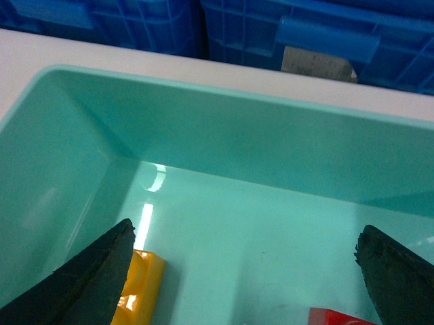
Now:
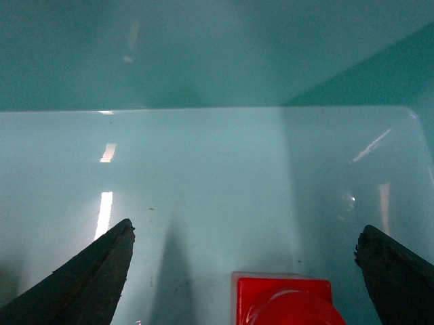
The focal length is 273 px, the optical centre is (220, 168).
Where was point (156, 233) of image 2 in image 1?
[265, 269]
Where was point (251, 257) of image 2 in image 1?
[324, 301]
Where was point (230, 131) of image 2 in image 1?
[321, 213]
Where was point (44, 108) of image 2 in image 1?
[207, 173]
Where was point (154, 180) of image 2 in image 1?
[268, 234]
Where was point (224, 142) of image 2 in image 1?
[316, 220]
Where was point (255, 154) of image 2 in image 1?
[336, 233]
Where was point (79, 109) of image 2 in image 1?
[228, 177]
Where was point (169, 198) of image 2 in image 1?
[276, 248]
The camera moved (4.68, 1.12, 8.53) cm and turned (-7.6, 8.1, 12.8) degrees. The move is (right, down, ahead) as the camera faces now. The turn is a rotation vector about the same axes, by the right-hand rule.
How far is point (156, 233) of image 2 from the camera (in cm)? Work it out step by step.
Match in image 1: (265, 269)
Lens distortion: small
Corrected for the turn = (265, 269) rotated by (7.6, -8.1, -12.8) degrees = (241, 221)
Parallax in x = 241 - 156 = 85 px
Pixels from centre = 241 - 220 = 21 px
Depth = (focal length * move right - pixels from centre * move ahead) / parallax = (273 * 4.68 - 21 * 8.53) / 85 = (1277.64 - 179.13) / 85 = 1098.51 / 85 = 12.9 cm
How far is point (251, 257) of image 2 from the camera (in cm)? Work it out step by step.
Match in image 1: (324, 301)
Lens distortion: small
Corrected for the turn = (324, 301) rotated by (7.6, -8.1, -12.8) degrees = (299, 235)
Parallax in x = 299 - 251 = 48 px
Pixels from centre = 299 - 220 = 79 px
Depth = (focal length * move right - pixels from centre * move ahead) / parallax = (273 * 4.68 - 79 * 8.53) / 48 = (1277.64 - 673.87) / 48 = 603.77 / 48 = 12.6 cm
